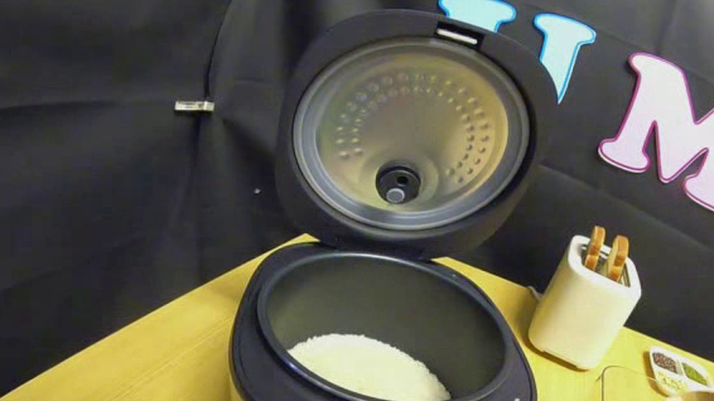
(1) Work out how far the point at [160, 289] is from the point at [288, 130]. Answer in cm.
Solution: 83.5 centimetres.
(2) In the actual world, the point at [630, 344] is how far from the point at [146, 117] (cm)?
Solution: 112.8 centimetres.
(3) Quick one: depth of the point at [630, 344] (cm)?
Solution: 59.0 centimetres.
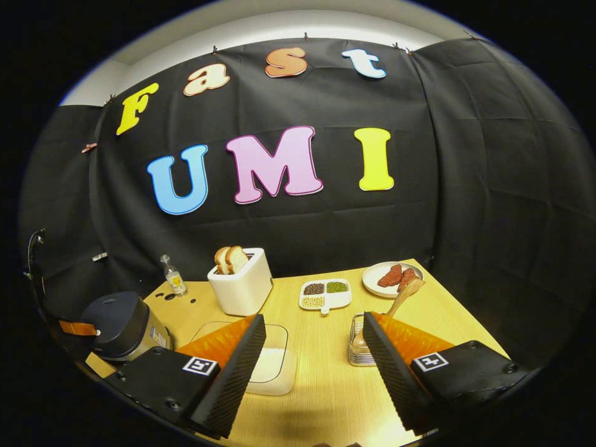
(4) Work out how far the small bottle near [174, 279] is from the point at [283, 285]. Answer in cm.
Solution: 43.1 centimetres.
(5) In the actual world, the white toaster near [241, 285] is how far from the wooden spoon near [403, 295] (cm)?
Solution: 39.5 centimetres.
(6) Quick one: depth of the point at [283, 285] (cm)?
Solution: 68.1 centimetres.
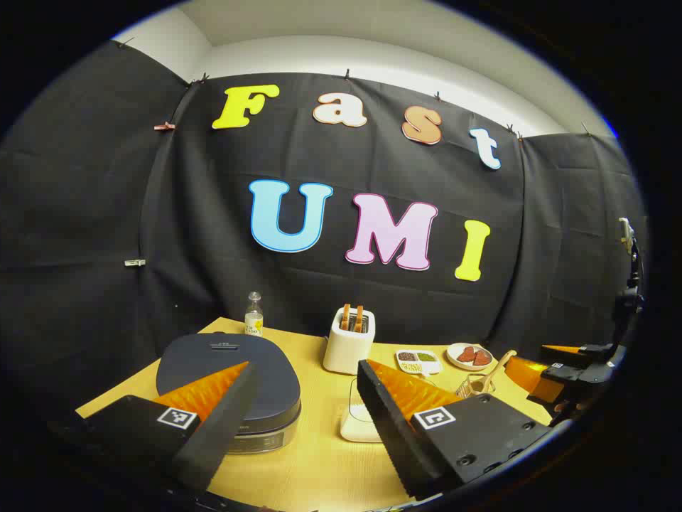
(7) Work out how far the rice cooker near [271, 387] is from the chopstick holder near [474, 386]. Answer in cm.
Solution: 51.5 centimetres.
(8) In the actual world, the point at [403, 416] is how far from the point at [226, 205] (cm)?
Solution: 95.4 centimetres.
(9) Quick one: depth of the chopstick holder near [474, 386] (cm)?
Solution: 42.4 centimetres.
